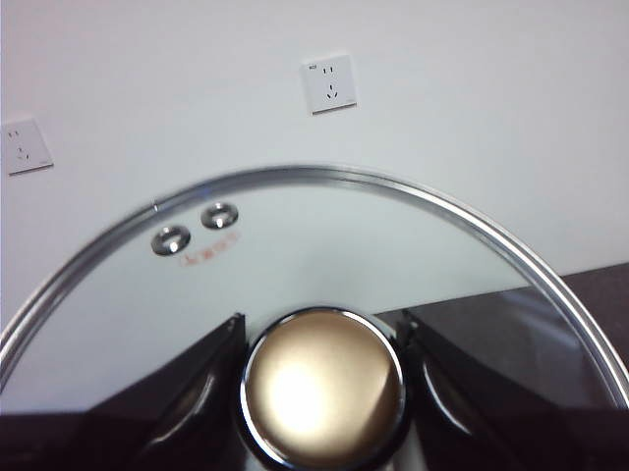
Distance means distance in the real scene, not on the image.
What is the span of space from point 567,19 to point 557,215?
0.359 m

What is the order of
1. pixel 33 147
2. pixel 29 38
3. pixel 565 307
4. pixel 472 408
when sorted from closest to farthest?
pixel 472 408
pixel 565 307
pixel 29 38
pixel 33 147

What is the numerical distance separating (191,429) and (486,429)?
55 mm

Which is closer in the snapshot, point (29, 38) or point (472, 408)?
point (472, 408)

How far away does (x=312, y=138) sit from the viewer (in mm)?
800

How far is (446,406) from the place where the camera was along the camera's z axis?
0.091 metres

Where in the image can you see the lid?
[323, 256]

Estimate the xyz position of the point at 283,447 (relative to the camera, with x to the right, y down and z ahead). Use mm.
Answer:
(-8, 46, 97)

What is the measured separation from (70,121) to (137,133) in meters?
0.106

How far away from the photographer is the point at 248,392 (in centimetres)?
10.3

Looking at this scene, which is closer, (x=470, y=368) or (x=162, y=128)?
(x=470, y=368)

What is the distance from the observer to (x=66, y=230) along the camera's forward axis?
81.0 cm

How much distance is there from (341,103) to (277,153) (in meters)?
0.143

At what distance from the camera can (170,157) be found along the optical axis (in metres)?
0.781

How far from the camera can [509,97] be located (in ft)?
2.658

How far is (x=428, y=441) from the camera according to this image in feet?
0.337

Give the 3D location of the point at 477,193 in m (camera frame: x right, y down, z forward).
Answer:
(0.302, -0.083, 0.870)

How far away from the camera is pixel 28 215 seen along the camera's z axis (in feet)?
2.605
